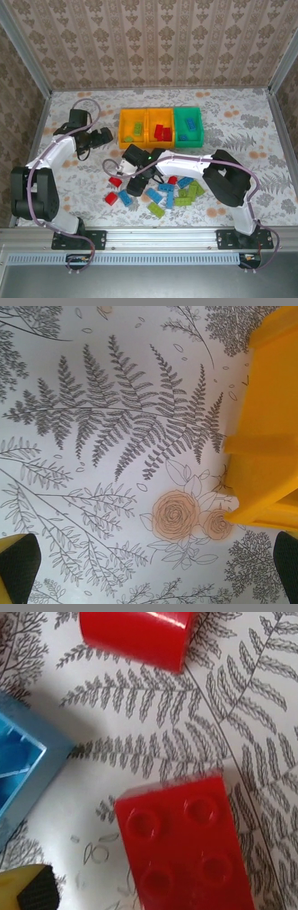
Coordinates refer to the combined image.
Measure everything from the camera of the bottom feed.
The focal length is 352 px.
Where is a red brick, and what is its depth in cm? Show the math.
Position in the image: (187, 871)
Endpoints: (137, 892), (243, 865)
Apparent size = √((243 − 137)² + (892 − 865)²) = 109 px
Physical size ≈ 3.1 cm
Depth = focal length × physical size / apparent size = 352 × 3.1 / 109 = 10.0 cm
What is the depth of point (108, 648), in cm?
10.8
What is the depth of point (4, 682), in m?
0.12
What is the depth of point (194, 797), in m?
0.10
